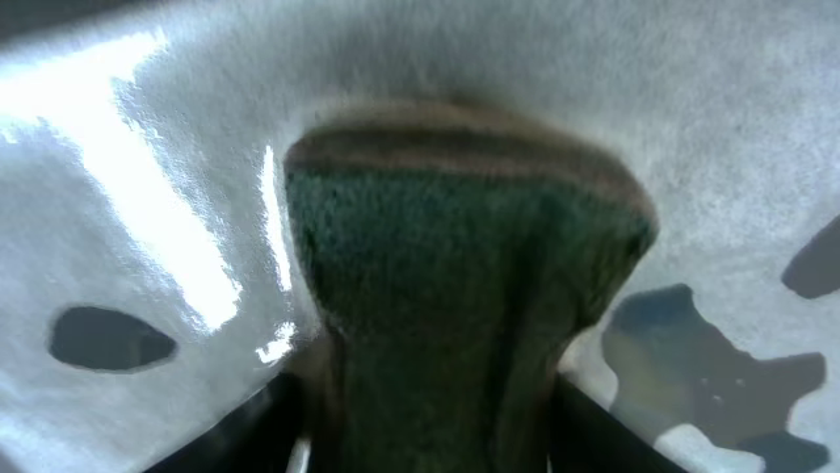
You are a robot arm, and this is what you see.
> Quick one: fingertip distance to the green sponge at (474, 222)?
Around 48 mm, I'd say.
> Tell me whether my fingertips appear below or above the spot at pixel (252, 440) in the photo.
In the photo, the fingertips are above the spot at pixel (252, 440).
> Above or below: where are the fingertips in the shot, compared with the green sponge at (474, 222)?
In the shot, the fingertips are below the green sponge at (474, 222).
